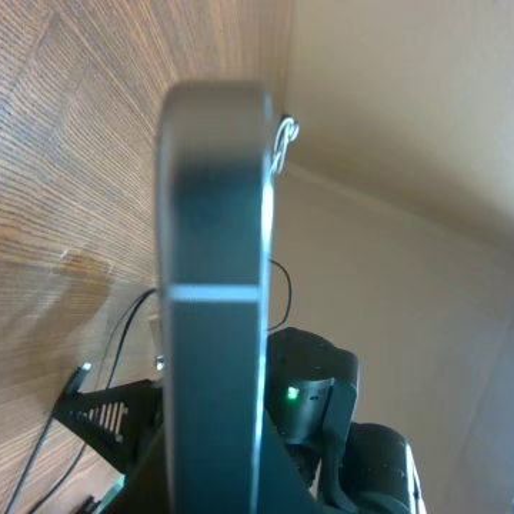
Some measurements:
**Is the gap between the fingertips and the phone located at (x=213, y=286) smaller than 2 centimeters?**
Nope

